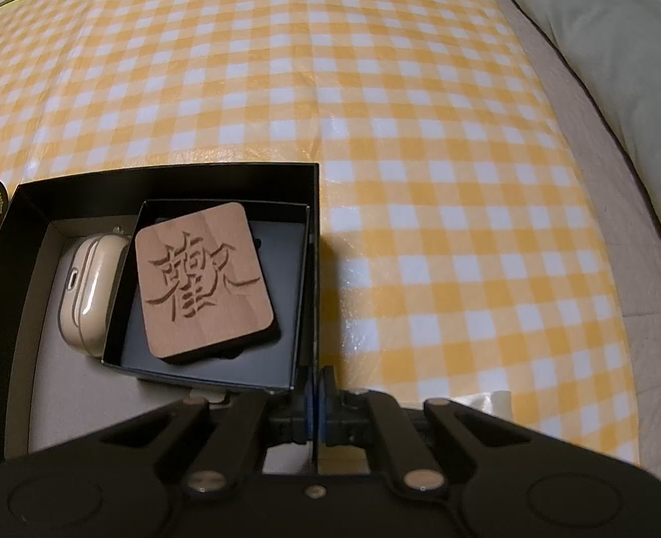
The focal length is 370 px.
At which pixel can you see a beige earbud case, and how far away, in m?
[86,295], 0.169 m

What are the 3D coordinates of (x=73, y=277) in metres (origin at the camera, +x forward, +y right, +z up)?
(0.173, -0.144, -0.004)

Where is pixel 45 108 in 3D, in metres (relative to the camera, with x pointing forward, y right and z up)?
(0.263, -0.281, 0.163)

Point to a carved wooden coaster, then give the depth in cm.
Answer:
(203,279), 17.4 cm

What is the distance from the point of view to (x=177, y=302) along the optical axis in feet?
0.555

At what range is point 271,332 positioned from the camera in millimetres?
173

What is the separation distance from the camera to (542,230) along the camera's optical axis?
0.251 metres

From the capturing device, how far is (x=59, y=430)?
17.3 centimetres

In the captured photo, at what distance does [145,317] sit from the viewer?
0.537ft

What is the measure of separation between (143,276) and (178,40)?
0.889 ft

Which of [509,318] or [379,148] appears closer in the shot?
[509,318]

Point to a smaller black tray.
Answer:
(280, 255)

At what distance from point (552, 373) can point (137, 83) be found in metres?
0.409

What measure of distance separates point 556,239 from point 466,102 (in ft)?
0.462

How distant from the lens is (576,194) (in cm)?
26.7

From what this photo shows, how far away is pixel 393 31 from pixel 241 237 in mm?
282

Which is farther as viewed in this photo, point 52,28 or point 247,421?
point 52,28

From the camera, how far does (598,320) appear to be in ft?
0.740

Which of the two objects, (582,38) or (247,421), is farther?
(582,38)

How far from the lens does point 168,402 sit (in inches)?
7.36
